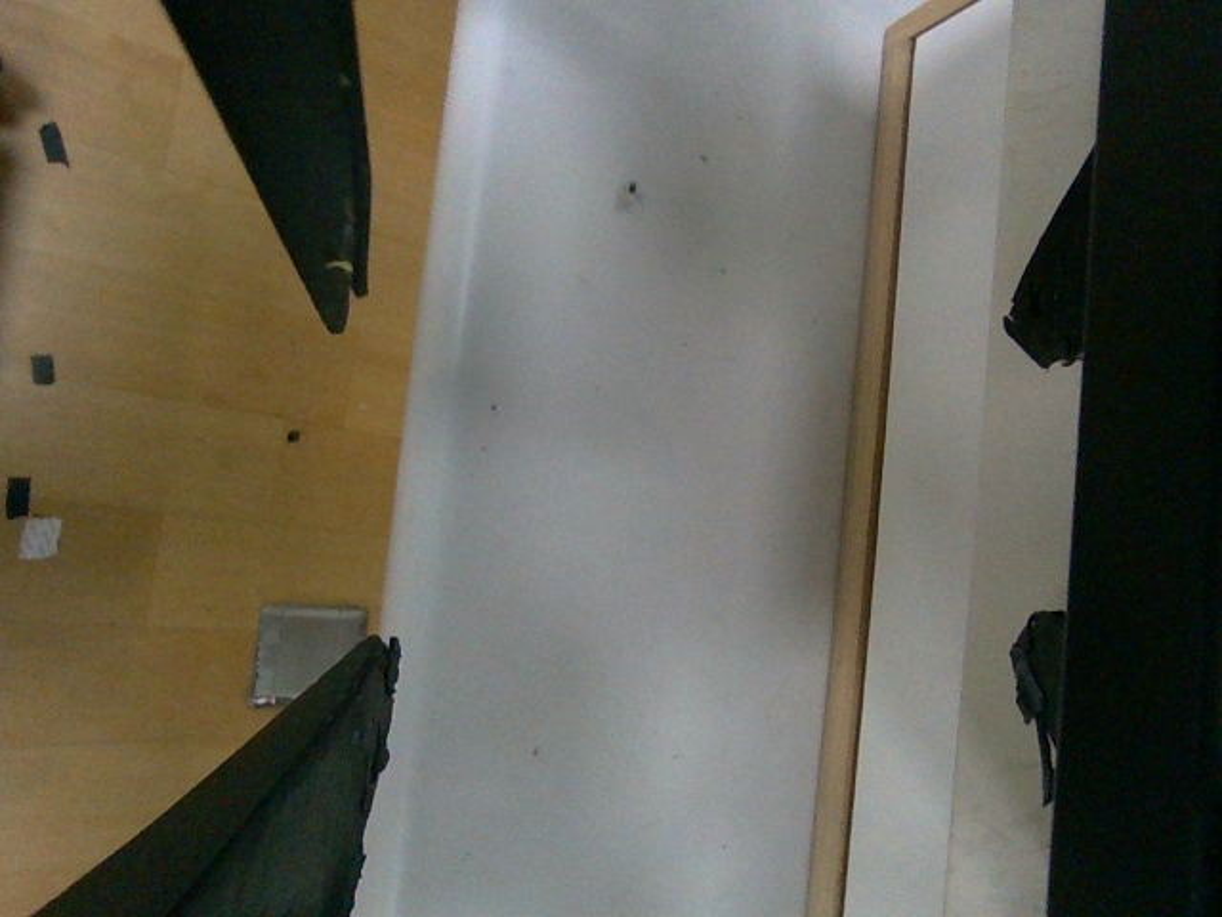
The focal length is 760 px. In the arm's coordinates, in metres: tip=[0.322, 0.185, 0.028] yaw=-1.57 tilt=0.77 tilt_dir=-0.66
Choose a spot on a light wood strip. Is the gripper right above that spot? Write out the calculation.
Light wood strip: at (860, 478)
Spot straight below the gripper: (393, 565)
Offset right in the image: about 0.182 m
Offset up in the image: about 0.030 m
Image right, in the arm's axes = (cos(yaw), sin(yaw)) = (cos(-1.57), sin(-1.57)) = (0.001, -1.000)
Image up, in the arm's axes = (-sin(yaw), cos(yaw)) = (1.000, 0.001)
Move = offset right * image right + offset up * image up = 0.182 * (0.001, -1.000) + 0.030 * (1.000, 0.001) = (0.030, -0.182) m
New position = tip + move = (0.322, 0.185) + (0.030, -0.182) = (0.352, 0.003) m
Length of the move = sqrt(0.030^2 + (-0.182)^2) = 0.184 m
Lined up (within 0.02 m)? 0.184 >= 0.02, so no
